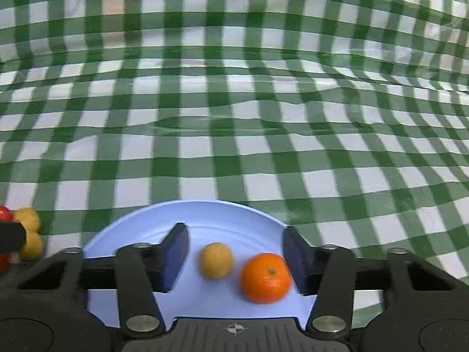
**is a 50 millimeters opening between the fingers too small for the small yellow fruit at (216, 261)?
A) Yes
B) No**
B

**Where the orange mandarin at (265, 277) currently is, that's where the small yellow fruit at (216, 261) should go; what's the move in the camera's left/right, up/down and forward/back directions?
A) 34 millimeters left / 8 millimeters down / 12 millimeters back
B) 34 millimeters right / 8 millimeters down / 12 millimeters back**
B

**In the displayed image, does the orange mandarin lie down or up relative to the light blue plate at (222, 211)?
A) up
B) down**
B

